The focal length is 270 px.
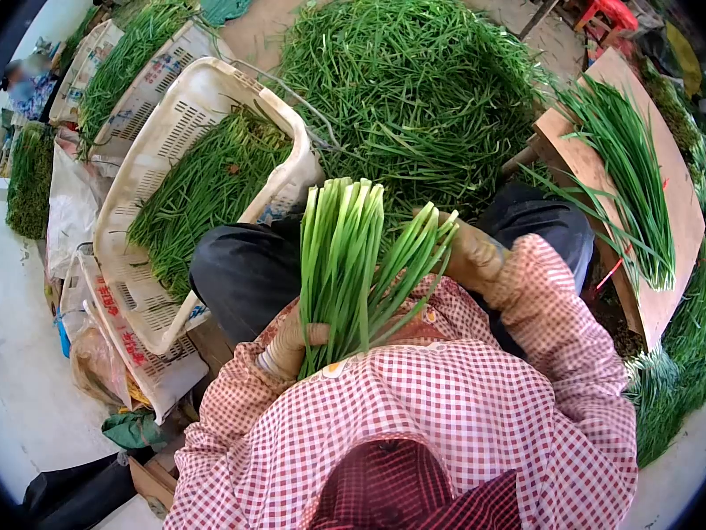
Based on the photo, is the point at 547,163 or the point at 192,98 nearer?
the point at 547,163

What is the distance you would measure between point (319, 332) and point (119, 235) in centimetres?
83.5

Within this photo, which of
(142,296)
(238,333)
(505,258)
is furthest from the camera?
(142,296)

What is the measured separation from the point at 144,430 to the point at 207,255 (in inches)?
27.60

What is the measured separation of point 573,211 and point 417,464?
14.71 inches

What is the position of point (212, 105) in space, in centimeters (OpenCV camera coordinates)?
(-41.3, -46.7, 61.7)

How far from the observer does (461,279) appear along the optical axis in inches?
13.27

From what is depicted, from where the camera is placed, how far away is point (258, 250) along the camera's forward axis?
1.312ft

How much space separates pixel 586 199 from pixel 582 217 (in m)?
0.085

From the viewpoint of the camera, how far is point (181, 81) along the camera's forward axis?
1.543 feet

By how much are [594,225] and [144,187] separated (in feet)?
3.835

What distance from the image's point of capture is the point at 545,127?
0.323 meters

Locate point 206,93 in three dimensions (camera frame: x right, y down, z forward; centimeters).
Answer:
(-41.9, -48.6, 57.3)

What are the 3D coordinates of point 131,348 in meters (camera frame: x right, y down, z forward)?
(-0.708, 0.273, 0.622)

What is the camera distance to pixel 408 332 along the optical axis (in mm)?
323

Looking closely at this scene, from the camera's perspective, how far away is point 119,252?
657 millimetres

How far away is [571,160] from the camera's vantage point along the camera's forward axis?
0.319 m

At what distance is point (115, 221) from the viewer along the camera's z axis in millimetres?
612

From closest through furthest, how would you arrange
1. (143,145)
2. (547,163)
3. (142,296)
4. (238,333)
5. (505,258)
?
1. (505,258)
2. (238,333)
3. (547,163)
4. (143,145)
5. (142,296)

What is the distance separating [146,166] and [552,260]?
3.234 feet

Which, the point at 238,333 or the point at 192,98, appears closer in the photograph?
the point at 238,333

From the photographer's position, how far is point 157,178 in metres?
0.671
